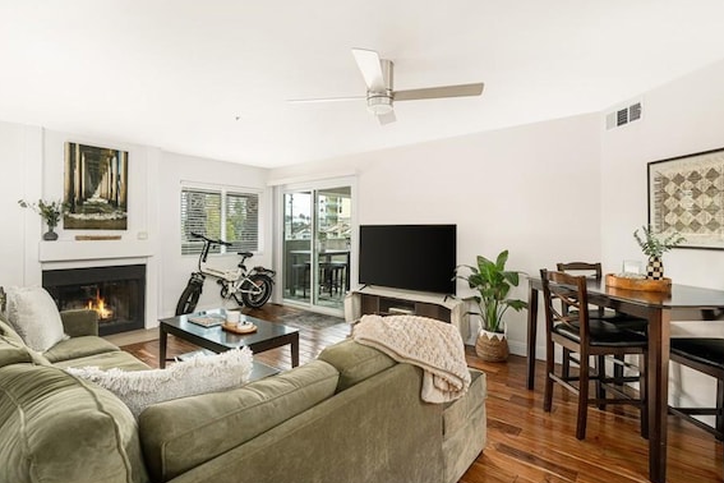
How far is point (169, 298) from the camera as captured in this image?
511cm

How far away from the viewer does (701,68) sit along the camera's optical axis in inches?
100

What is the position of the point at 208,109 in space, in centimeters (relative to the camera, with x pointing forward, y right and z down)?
(330, -138, -118)

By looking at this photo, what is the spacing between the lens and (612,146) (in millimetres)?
3299

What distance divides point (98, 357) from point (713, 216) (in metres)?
3.99

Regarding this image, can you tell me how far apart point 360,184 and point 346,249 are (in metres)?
0.97

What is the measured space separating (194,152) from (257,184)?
127 cm

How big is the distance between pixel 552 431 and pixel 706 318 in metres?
1.06

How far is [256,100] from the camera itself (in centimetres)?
310

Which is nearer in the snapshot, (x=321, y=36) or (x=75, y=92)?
(x=321, y=36)

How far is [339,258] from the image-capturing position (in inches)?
221

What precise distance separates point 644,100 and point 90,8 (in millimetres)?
3704

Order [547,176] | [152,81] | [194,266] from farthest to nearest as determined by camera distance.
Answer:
[194,266] → [547,176] → [152,81]

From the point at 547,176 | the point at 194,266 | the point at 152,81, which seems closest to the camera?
the point at 152,81

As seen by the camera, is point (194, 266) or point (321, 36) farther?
point (194, 266)

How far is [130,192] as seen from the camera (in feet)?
14.8

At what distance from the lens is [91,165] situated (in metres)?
4.18

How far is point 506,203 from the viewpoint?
13.1 feet

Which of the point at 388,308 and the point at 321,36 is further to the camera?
the point at 388,308

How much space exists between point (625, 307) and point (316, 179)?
429 centimetres

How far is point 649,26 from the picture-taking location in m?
2.09

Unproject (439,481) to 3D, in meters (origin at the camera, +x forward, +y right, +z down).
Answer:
(1.72, 0.35, 1.08)

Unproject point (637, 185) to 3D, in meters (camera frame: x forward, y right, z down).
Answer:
(3.07, 2.16, -0.44)
